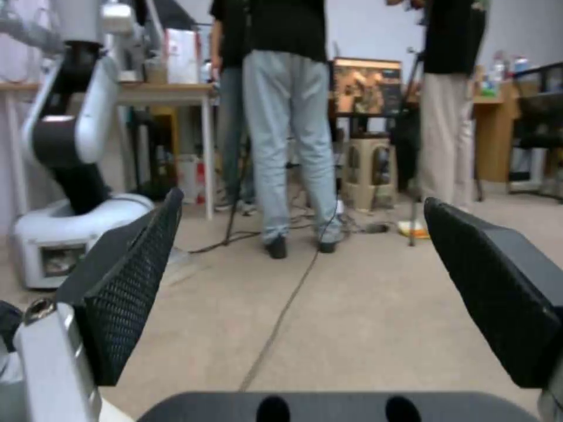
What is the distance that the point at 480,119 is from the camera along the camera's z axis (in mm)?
3335

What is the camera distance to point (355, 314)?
992 mm

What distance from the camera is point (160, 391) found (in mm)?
712

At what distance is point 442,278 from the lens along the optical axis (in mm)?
1203

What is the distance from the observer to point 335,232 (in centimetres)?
149.0

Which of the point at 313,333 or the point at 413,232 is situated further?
the point at 413,232

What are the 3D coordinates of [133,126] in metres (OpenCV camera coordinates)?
(-1.321, -0.563, 2.520)

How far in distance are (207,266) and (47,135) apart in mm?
726

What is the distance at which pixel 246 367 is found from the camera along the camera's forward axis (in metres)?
0.778

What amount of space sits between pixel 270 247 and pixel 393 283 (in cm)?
59.5

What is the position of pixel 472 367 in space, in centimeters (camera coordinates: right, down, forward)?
(50.9, 31.3, 75.9)

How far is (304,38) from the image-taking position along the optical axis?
1271 mm

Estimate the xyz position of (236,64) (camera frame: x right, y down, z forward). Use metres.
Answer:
(-0.303, -0.718, 1.859)

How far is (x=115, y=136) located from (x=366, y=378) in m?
2.286

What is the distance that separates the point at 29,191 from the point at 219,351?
1980 mm

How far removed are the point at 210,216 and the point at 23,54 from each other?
4.670ft

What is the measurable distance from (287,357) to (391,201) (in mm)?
1709

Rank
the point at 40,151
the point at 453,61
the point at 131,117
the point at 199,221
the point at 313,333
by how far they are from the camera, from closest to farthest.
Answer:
the point at 313,333 → the point at 40,151 → the point at 453,61 → the point at 199,221 → the point at 131,117

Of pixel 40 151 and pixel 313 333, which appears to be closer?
pixel 313 333

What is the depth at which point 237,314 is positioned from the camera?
1.005 m

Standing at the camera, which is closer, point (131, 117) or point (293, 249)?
point (293, 249)

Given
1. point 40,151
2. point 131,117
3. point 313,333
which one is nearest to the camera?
point 313,333

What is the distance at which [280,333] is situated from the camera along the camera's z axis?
0.909m
